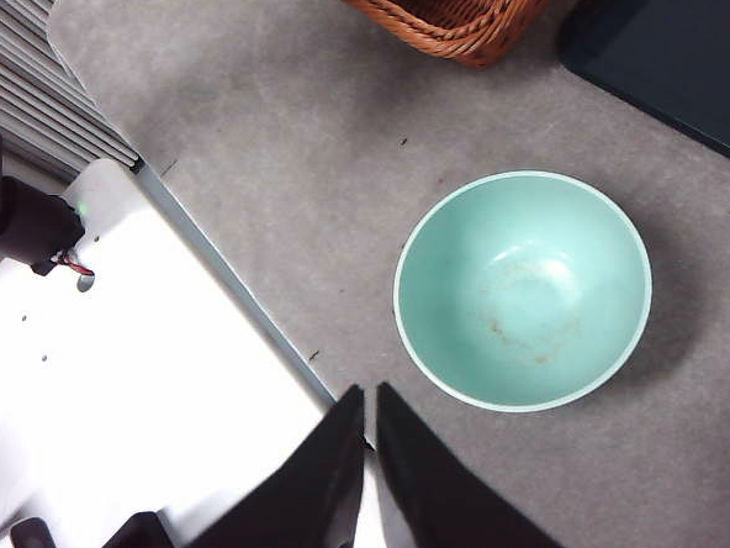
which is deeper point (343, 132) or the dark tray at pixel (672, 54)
point (343, 132)
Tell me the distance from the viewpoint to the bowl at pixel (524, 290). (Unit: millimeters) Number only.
317
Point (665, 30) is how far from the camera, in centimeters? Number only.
32.9
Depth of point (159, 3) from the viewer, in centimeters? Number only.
54.9
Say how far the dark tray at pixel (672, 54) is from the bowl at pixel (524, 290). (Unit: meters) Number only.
0.163
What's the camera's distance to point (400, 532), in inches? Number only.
3.6
